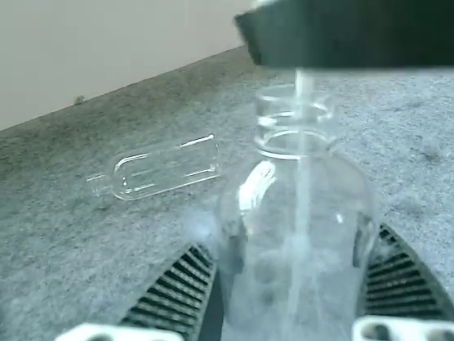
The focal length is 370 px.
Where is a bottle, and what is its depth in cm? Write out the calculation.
Location: (139, 173)
Edge pixels: (91, 186), (217, 151)
Apparent size = sqrt((217 - 91)^2 + (186 - 151)^2) = 131 px
Physical size ≈ 12.1 cm
Distance from the camera = focal length * physical size / apparent size = 370 * 12.1 / 131 = 34.2 cm
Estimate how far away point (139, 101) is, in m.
0.466
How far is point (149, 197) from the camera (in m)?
0.321
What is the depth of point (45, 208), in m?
0.313
